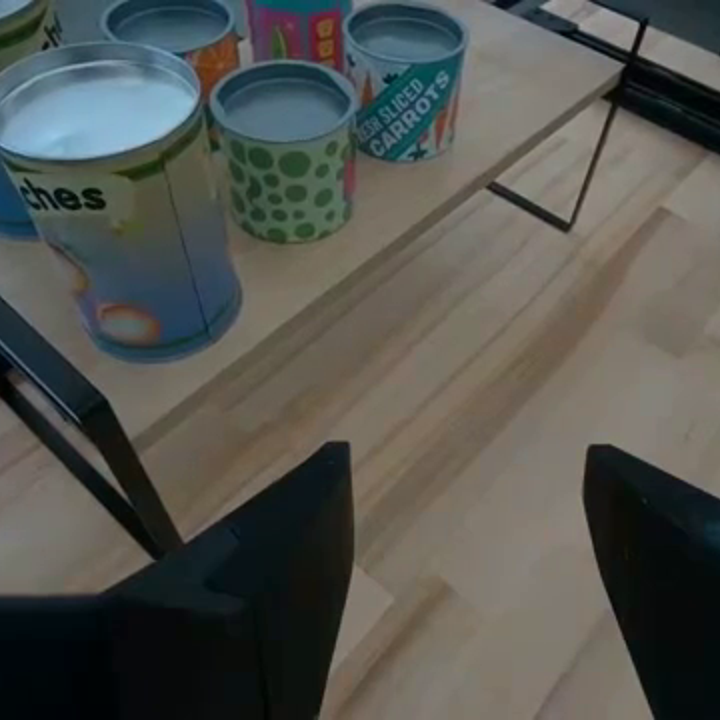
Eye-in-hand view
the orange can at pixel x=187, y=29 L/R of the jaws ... Left
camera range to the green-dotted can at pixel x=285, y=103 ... 28.5 centimetres
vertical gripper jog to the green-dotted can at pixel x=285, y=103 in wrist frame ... 6.8 centimetres up
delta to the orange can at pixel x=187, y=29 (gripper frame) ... 12.7 centimetres left, 10.4 centimetres up, 26.1 centimetres forward
